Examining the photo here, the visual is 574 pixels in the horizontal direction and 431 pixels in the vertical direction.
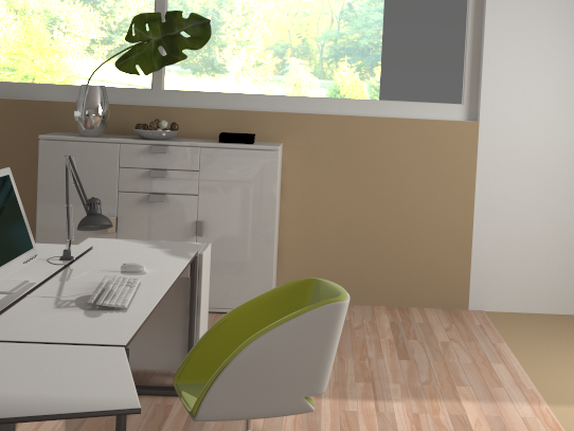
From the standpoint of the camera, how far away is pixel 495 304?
6.44 metres

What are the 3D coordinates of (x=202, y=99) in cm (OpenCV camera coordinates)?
(-58, -80, 641)

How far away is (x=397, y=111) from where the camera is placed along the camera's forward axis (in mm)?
6364

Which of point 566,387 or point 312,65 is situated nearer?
point 566,387

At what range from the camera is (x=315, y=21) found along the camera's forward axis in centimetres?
632

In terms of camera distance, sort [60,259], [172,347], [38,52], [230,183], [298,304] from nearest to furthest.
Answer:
[298,304], [60,259], [172,347], [230,183], [38,52]

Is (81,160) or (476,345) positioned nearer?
(476,345)

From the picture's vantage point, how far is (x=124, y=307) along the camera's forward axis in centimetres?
338

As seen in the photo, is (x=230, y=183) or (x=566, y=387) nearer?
(x=566, y=387)

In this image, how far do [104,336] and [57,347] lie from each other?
18 cm

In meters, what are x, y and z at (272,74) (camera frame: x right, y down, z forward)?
(-0.10, -0.97, 6.39)

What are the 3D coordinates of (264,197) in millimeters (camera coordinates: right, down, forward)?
(-143, -119, 6020)

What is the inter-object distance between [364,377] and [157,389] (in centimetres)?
107

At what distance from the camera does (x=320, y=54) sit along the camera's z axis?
6353 millimetres

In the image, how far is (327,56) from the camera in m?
6.35

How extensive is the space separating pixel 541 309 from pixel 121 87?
10.8 feet

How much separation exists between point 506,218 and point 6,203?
3.70 metres

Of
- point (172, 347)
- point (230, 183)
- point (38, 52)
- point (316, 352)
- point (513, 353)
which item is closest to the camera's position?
point (316, 352)

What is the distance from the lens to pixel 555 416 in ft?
14.6

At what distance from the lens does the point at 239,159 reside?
5.99 m

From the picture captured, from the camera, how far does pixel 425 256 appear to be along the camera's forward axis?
21.0ft

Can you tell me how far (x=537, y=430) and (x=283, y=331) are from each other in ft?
5.63

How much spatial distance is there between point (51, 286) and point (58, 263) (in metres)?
0.44
